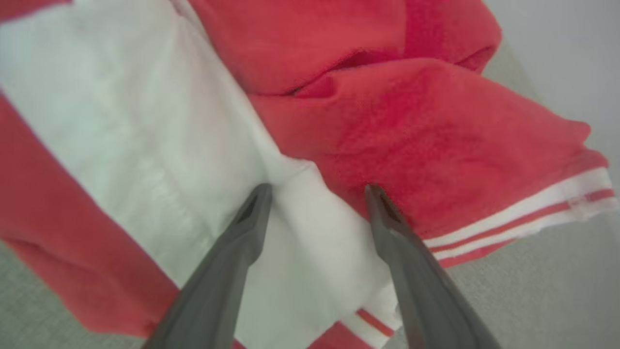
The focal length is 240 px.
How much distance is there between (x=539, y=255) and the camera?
17.2cm

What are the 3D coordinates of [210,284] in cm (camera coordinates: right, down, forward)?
(-2.7, 2.7, 6.4)

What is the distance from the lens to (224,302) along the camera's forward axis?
0.063 meters

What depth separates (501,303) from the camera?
0.511 feet

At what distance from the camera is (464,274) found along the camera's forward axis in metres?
0.146

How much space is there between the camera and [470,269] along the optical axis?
0.148 meters

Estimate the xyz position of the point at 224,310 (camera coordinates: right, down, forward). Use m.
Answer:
(-0.023, 0.033, 0.062)

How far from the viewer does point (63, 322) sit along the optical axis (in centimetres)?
9.3

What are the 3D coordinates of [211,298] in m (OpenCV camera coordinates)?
(-0.026, 0.030, 0.061)

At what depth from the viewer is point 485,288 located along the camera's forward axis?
151 millimetres

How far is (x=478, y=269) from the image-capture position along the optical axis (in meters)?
0.150

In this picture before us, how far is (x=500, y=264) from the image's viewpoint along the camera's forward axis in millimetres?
157

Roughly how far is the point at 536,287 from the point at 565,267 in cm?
4.5
